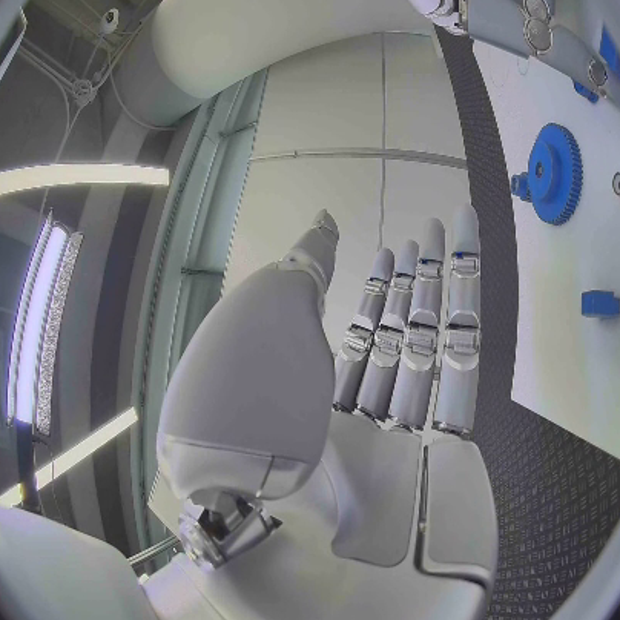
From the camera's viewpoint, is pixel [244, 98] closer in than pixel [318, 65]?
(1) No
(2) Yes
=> 1
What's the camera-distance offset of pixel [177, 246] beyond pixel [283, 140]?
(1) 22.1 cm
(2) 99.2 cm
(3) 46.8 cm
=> 3
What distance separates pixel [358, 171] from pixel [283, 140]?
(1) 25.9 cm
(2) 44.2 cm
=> 2
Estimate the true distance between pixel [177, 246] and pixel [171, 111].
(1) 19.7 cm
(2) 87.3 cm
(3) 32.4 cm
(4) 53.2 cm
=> 2
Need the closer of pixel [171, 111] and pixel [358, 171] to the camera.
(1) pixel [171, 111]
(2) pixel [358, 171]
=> 2
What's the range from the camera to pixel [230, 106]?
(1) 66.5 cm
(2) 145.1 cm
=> 2
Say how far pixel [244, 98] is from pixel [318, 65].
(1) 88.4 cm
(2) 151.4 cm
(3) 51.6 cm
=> 1
